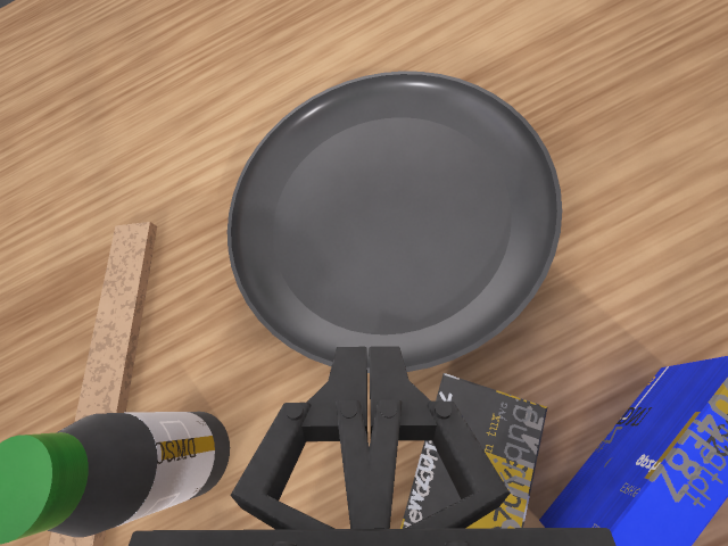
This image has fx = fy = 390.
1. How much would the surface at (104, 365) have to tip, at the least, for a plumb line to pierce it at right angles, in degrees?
0
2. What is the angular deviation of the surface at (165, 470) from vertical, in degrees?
0
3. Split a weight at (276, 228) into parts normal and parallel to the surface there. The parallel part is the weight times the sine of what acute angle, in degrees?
3
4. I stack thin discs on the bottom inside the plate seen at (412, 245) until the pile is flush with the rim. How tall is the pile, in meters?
0.016
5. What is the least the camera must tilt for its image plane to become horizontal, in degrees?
22
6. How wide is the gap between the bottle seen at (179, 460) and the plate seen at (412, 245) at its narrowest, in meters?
0.055
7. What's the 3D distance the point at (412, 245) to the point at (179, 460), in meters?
0.153
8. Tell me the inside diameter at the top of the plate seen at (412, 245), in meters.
0.179
